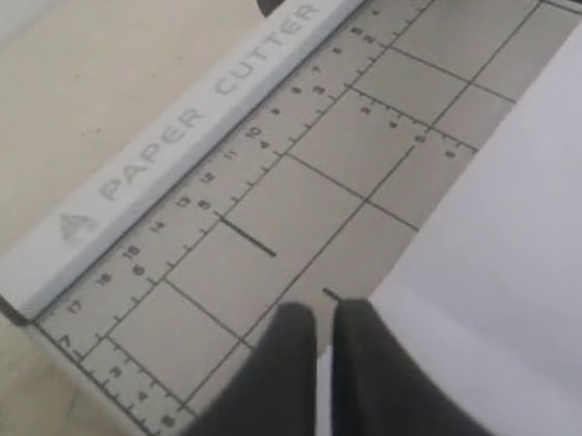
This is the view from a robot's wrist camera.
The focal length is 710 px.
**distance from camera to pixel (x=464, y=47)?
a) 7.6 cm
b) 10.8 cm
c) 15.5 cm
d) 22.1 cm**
d

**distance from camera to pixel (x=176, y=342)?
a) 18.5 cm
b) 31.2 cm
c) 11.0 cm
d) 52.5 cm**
a

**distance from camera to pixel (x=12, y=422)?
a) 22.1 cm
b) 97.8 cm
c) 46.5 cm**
a

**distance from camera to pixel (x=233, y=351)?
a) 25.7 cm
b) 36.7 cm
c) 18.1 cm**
c

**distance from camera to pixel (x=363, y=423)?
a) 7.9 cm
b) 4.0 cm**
a

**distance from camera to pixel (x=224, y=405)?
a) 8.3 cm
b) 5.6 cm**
a

